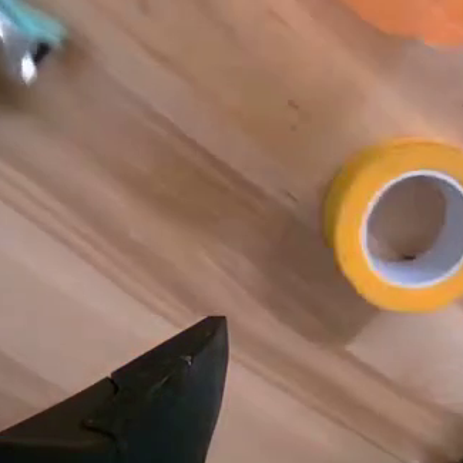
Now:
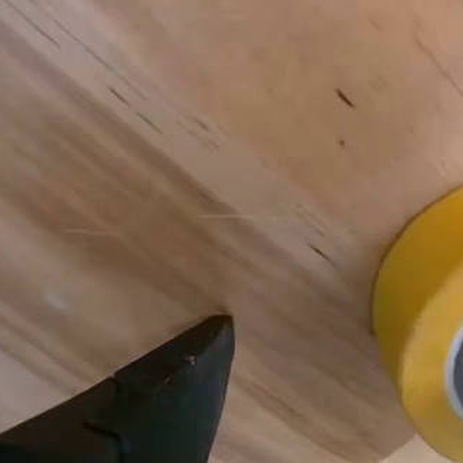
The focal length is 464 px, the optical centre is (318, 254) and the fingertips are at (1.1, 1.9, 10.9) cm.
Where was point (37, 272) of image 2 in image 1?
[126, 218]
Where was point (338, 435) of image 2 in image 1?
[314, 324]
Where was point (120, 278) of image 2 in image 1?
[178, 221]
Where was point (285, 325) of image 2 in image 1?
[274, 244]
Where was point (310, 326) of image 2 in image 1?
[288, 243]
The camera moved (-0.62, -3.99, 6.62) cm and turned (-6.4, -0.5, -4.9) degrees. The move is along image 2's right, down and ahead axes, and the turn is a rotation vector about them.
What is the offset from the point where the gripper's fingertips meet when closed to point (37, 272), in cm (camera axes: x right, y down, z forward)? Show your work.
Match in image 1: (126, 218)
Lens distortion: small
With the camera's turn undone = (126, 218) rotated by (6.4, 0.5, 4.9) degrees = (134, 149)
Shift in y = 149 - 272 = -123 px
Pixels from centre = 149 - 254 = -105 px
Depth = (focal length × move down - pixels from centre × move ahead) / shift = (464 × (-3.99) - (-105) × 6.62) / (-123) = (-1851.36 - (-695.1)) / (-123) = -1156.26 / (-123) = 9.4 cm
Right of the camera = (x - centre x) × depth / focal length = (37 - 318) × 9.4 / 464 = -5.7 cm
Down from the camera = (y - centre y) × depth / focal length = (272 - 254) × 9.4 / 464 = 0.4 cm
Offset = (right, down, depth) - fingertips = (-5.7, 0.4, 9.4) - (1.1, 1.9, 10.9) = (-6.8, -1.5, -1.5) cm
Between the fingers? no
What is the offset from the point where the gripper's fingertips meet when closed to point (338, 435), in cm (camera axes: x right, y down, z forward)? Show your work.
Match in image 1: (314, 324)
Lens distortion: small
With the camera's turn undone = (314, 324) rotated by (6.4, 0.5, 4.9) degrees = (314, 271)
Shift in y = 271 - 435 = -164 px
Pixels from centre = 271 - 254 = 17 px
Depth = (focal length × move down - pixels from centre × move ahead) / shift = (464 × (-3.99) - 17 × 6.62) / (-164) = (-1851.36 - 112.54) / (-164) = -1963.9 / (-164) = 12.0 cm
Right of the camera = (x - centre x) × depth / focal length = (338 - 318) × 12.0 / 464 = 0.5 cm
Down from the camera = (y - centre y) × depth / focal length = (435 - 254) × 12.0 / 464 = 4.7 cm
Offset = (right, down, depth) - fingertips = (0.5, 4.7, 12.0) - (1.1, 1.9, 10.9) = (-0.6, 2.8, 1.1) cm
Between the fingers? no
